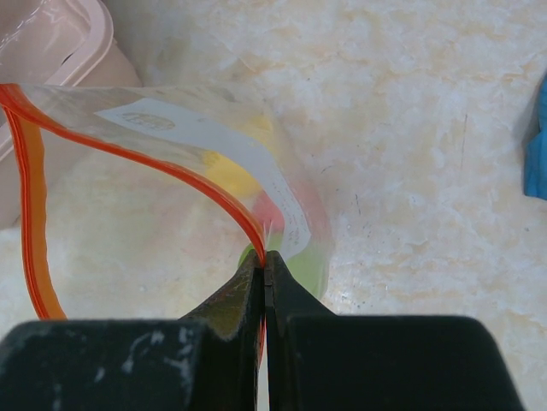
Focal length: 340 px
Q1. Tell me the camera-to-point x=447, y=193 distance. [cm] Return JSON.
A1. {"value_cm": 39.2}

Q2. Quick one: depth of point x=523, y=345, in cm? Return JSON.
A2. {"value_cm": 39.1}

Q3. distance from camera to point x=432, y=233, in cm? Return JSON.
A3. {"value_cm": 39.2}

